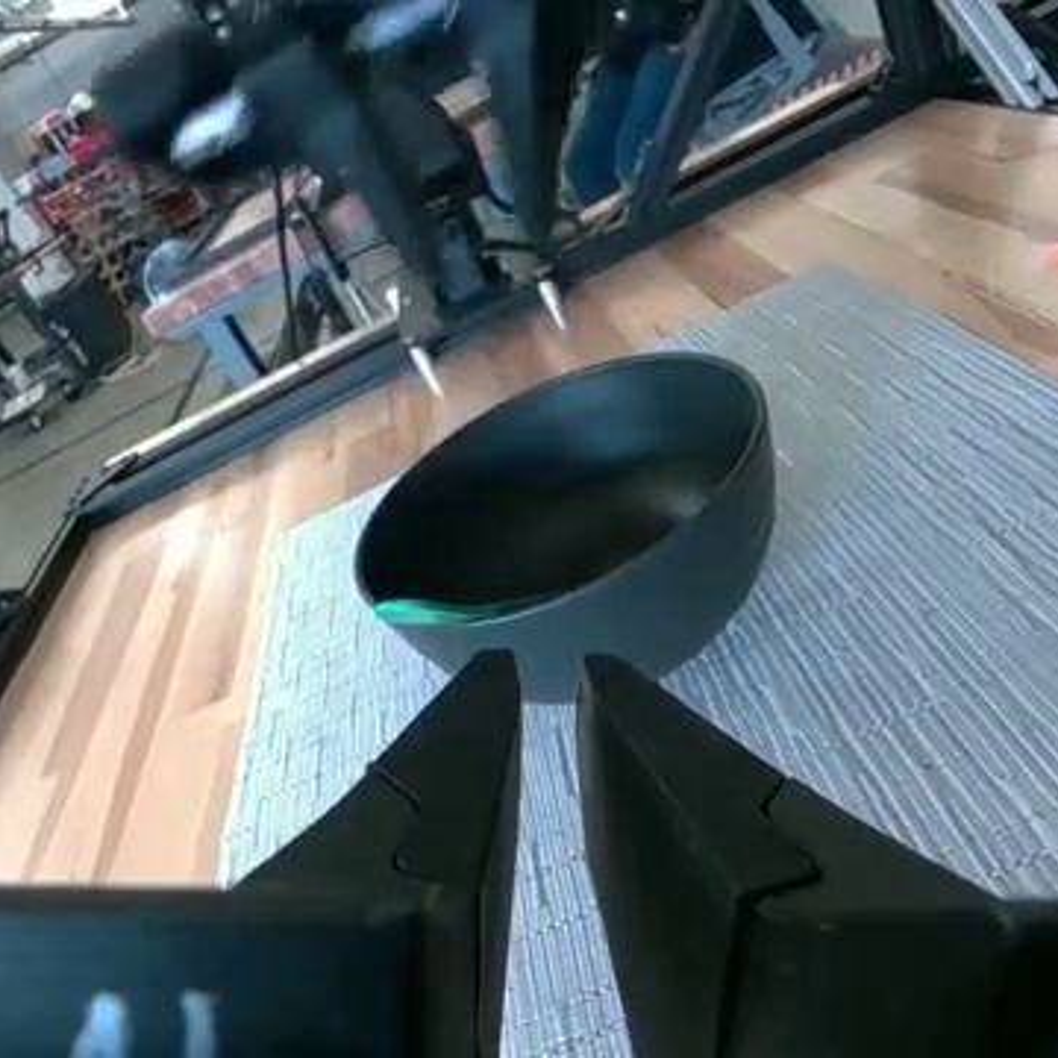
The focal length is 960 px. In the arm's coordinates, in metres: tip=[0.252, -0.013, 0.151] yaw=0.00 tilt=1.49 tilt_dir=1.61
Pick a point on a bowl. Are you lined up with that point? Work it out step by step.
Bowl: pixel (562, 545)
Spot straight below the gripper: below the picture
Offset right in the picture ~ -0.024 m
Offset up in the picture ~ 0.254 m
Picture right, in the arm's axes = (cos(yaw), sin(yaw)) = (cos(0.00), sin(0.00)) = (1.000, 0.000)
Picture up, in the arm's axes = (-sin(yaw), cos(yaw)) = (0.000, 1.000)
Move = offset right * picture right + offset up * picture up = -0.024 * (1.000, 0.000) + 0.254 * (0.000, 1.000) = (-0.024, 0.254) m
Target = tip + move = (0.252, -0.013) + (-0.024, 0.254) = (0.228, 0.241) m
Distance to move = sqrt((-0.024)**2 + 0.254**2) = 0.255 m
Lined up (within 0.02 m)? 0.255 >= 0.02, so no
